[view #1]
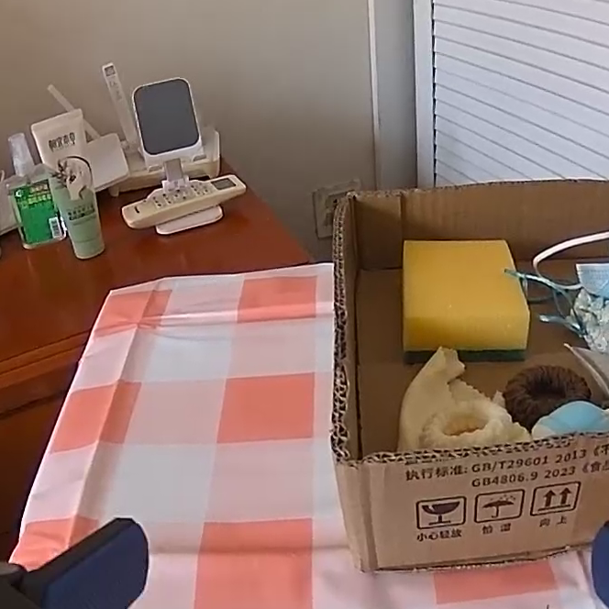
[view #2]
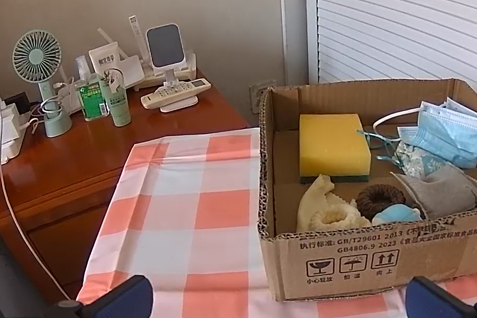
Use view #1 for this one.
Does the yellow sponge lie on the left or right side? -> Right.
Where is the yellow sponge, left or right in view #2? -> Right.
